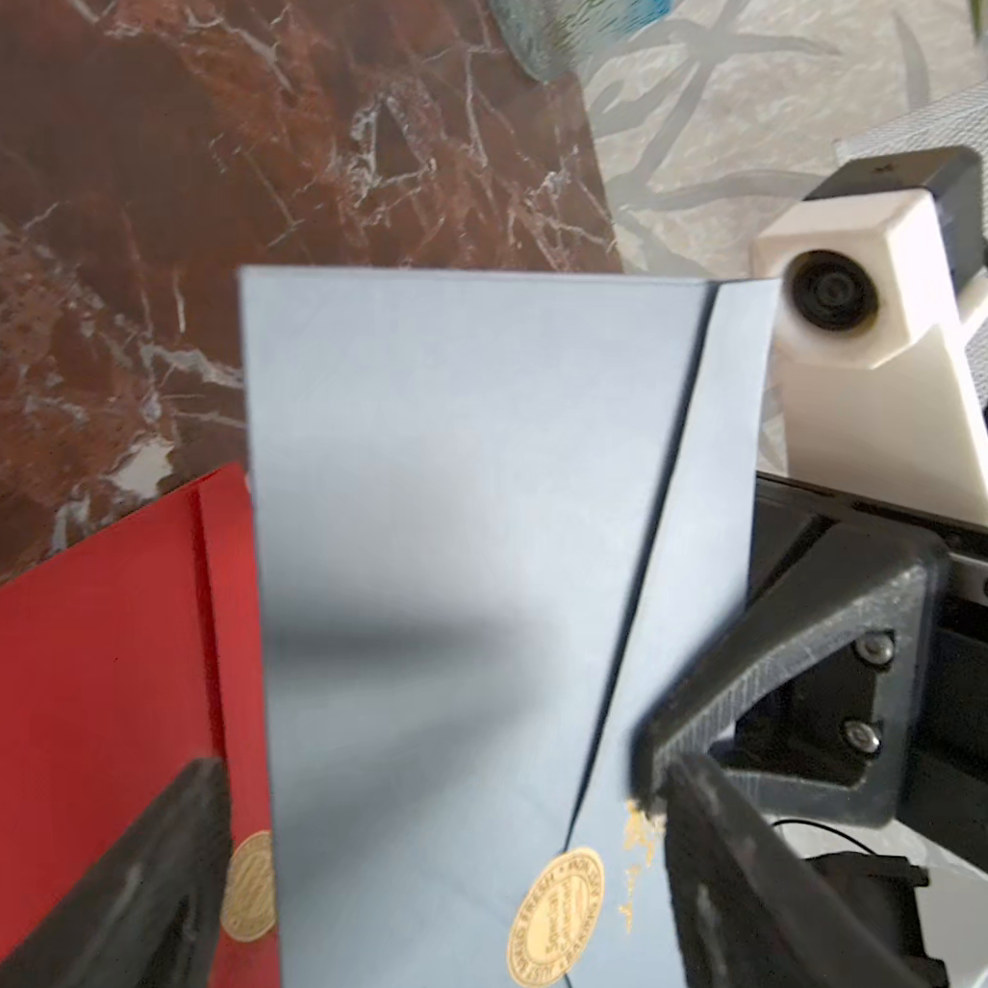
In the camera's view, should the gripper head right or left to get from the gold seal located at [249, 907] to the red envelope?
left
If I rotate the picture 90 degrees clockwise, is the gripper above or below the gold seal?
below
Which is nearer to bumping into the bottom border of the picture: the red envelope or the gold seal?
the gold seal
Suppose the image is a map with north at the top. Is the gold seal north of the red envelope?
no
